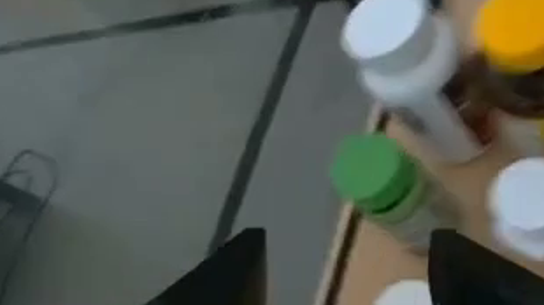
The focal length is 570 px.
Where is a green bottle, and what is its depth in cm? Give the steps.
Position in the image: (381, 181)
Endpoints: (368, 218), (418, 163)
Size in the image = √((418 - 368)² + (218 - 163)²) = 74 px
True size ≈ 4.3 cm
Distance from the camera = focal length × true size / size in the image = 570 × 4.3 / 74 = 33.1 cm
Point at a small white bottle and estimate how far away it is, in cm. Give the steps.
Position in the image: (397, 35)
Endpoints: (385, 106), (456, 47)
Size in the image = √((456 - 385)² + (106 - 47)²) = 92 px
True size ≈ 5.3 cm
Distance from the camera = focal length × true size / size in the image = 570 × 5.3 / 92 = 32.8 cm
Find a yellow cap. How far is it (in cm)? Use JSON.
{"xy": [530, 25], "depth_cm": 26.4}
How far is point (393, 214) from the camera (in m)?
0.334
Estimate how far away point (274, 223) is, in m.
1.708
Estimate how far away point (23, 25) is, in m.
3.551
